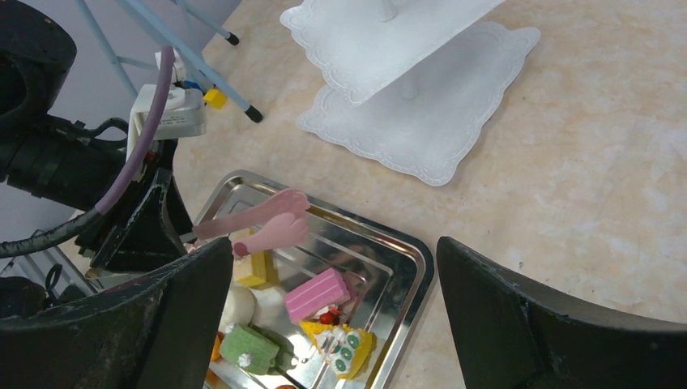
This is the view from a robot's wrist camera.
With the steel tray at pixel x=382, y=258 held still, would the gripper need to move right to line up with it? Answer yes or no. yes
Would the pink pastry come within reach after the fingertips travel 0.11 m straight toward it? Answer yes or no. no
